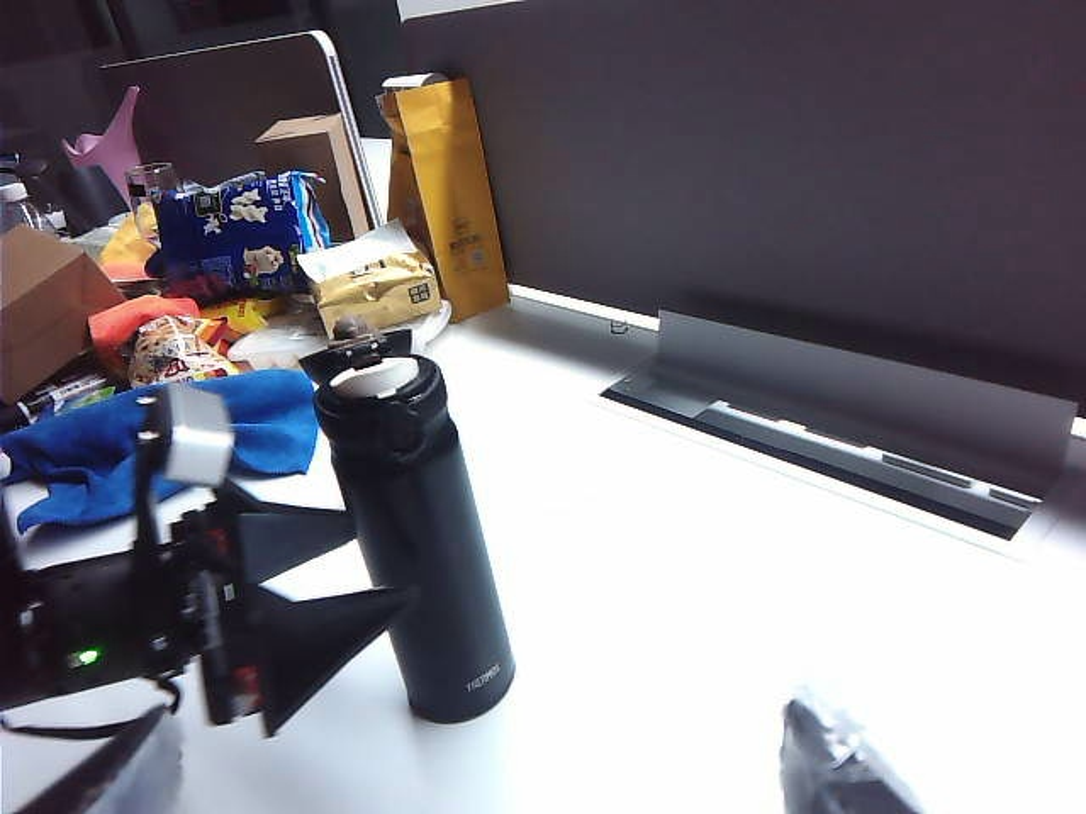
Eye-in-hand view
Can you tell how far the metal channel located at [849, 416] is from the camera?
Roughly 65 cm

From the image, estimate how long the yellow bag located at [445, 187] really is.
Roughly 28 cm

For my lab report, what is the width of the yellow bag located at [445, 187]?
Roughly 13 cm

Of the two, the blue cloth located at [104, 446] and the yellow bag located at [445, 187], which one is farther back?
The yellow bag

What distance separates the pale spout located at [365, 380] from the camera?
Roughly 36 cm

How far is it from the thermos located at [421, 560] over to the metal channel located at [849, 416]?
Roughly 41 cm

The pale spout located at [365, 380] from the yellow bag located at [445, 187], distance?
Roughly 60 cm

